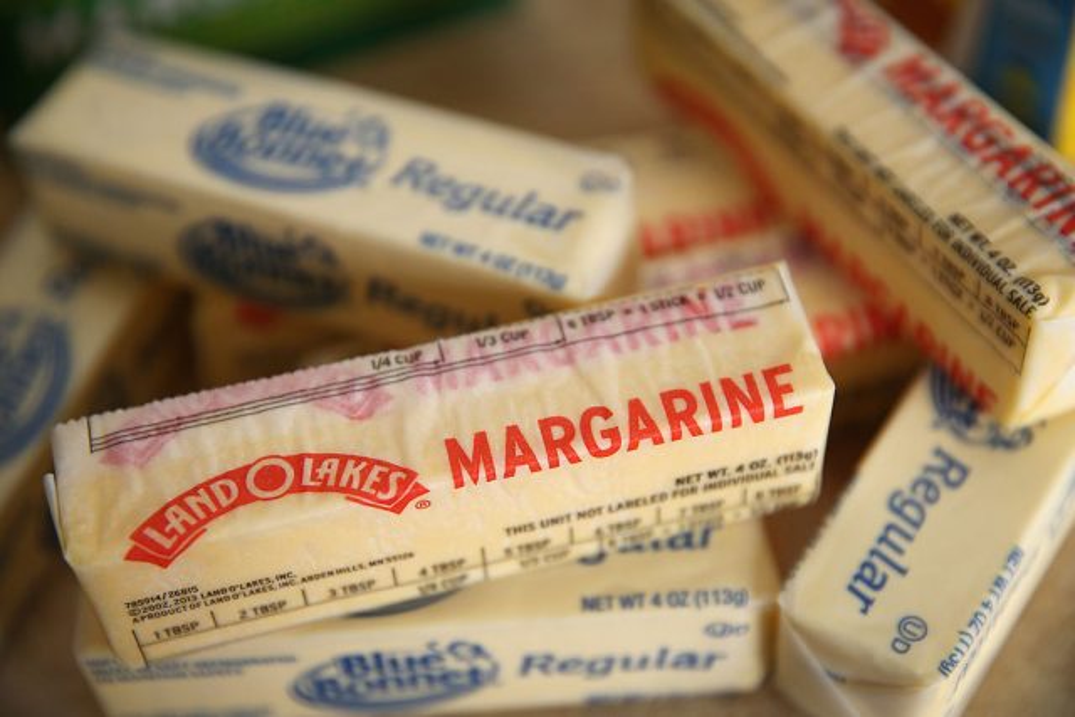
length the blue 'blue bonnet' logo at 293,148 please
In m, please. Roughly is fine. Approximately 0.03 m.
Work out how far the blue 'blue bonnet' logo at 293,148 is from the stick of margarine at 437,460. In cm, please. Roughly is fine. Approximately 8 cm.
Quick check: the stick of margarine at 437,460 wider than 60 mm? No.
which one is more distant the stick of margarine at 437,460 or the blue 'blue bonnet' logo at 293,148 The blue 'blue bonnet' logo.
